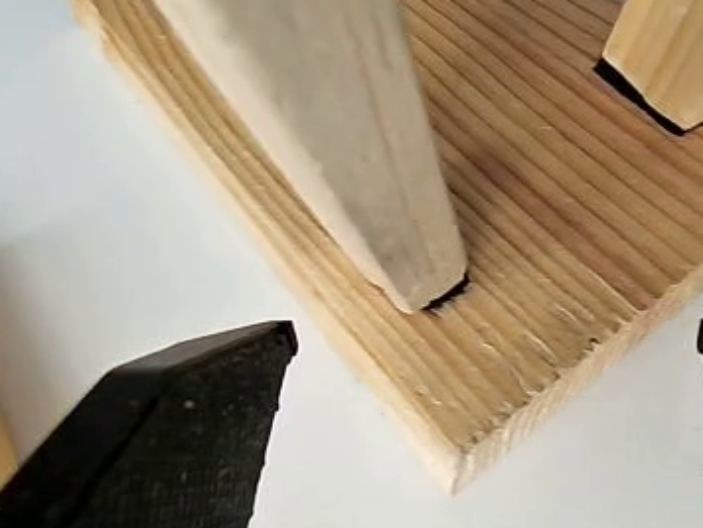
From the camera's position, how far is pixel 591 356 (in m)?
0.132

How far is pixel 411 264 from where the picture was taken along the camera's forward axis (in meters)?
0.128

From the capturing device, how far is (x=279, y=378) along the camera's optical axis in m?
0.099

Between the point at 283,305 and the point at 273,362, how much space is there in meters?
0.087

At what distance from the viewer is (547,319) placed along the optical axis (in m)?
0.137

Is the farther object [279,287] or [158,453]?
[279,287]

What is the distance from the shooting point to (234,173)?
7.20 inches

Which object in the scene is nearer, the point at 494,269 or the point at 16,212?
the point at 494,269

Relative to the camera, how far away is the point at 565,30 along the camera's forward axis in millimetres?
191

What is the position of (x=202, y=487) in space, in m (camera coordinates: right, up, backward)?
(-0.017, -0.027, -0.075)

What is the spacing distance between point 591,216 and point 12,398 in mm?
165

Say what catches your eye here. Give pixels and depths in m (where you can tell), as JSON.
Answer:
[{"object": "tall leg", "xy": [263, 20]}, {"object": "board", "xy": [601, 188], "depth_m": 0.155}]

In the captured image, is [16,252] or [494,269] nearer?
[494,269]

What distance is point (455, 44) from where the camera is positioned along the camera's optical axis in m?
0.196

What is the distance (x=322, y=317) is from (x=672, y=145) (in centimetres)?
10.9

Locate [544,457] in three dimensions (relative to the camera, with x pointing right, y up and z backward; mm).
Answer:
(47, -48, -140)

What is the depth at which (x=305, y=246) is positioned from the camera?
16.3 centimetres

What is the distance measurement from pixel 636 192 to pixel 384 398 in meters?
0.087
